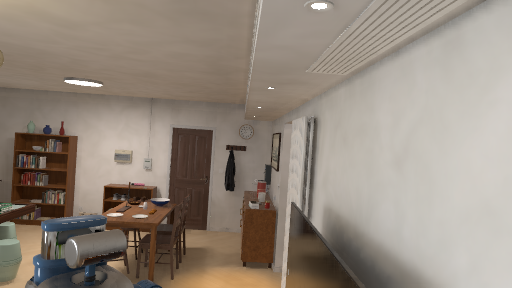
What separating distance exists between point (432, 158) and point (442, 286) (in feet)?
1.22

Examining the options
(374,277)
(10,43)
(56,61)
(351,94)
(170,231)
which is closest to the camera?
(374,277)

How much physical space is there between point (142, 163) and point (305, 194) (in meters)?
4.84

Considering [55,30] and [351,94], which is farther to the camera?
[55,30]

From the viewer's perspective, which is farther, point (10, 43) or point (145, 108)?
point (145, 108)

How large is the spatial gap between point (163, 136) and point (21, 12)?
4785 millimetres

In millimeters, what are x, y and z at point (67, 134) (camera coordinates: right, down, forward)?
(-3652, -184, 6806)

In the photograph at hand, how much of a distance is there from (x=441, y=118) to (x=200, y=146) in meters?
6.09

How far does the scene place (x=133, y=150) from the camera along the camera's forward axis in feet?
22.52

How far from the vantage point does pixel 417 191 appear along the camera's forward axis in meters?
1.17

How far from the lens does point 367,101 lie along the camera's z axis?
1.69 meters

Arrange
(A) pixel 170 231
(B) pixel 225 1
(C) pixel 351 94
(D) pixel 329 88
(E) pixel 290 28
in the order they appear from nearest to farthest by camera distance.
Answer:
(E) pixel 290 28, (B) pixel 225 1, (C) pixel 351 94, (D) pixel 329 88, (A) pixel 170 231

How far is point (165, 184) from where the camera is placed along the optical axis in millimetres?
6898

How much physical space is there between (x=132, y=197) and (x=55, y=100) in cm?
238.8

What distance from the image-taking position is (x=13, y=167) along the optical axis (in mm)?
6465

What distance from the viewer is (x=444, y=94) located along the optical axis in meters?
1.04

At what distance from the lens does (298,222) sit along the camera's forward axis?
2000 mm

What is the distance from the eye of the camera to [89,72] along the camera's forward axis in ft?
14.05

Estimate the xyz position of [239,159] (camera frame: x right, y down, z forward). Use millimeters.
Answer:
(-327, 307, 6952)

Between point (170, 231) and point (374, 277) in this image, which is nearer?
point (374, 277)

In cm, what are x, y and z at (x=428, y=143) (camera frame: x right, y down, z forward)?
(54.8, -0.2, 111.6)

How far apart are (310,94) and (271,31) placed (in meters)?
1.59

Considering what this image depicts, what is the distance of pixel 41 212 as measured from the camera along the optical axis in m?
6.78
